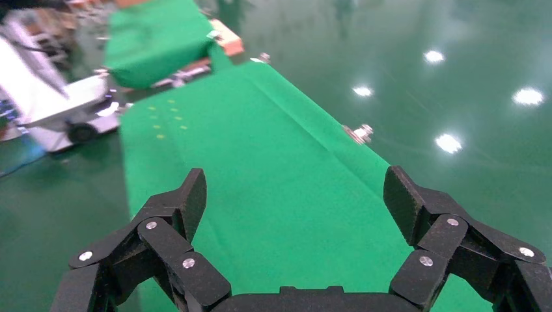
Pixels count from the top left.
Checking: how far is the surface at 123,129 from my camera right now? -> 87.0 centimeters
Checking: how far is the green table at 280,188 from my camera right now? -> 61.4 centimeters
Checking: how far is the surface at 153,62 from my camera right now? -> 125.6 centimeters
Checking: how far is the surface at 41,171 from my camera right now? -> 159.9 centimeters
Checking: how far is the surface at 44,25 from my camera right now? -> 233.2 centimeters
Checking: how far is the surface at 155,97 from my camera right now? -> 98.1 centimeters
